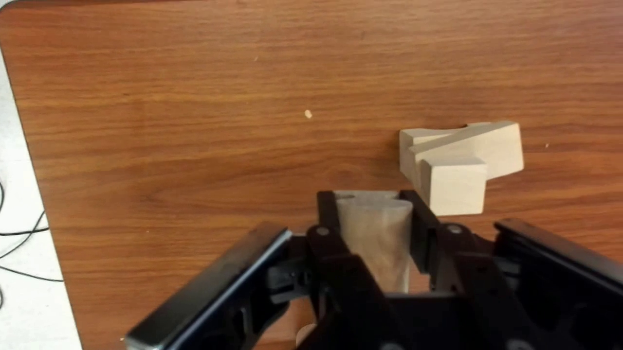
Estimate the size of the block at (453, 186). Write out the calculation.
Physical span ≈ 3.2 cm
Opposite edges: (422, 186), (485, 186)
Apparent span = 485 - 422 = 63 px
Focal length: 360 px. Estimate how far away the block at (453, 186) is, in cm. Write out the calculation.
Distance = focal length * physical span / apparent span = 360 * 3.2 / 63 = 18.3 cm
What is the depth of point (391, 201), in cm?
15.6
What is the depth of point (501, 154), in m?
0.202
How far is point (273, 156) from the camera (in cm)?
24.2
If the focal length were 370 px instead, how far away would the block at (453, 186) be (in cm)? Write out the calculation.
Distance = focal length * physical span / apparent span = 370 * 3.2 / 63 = 18.8 cm
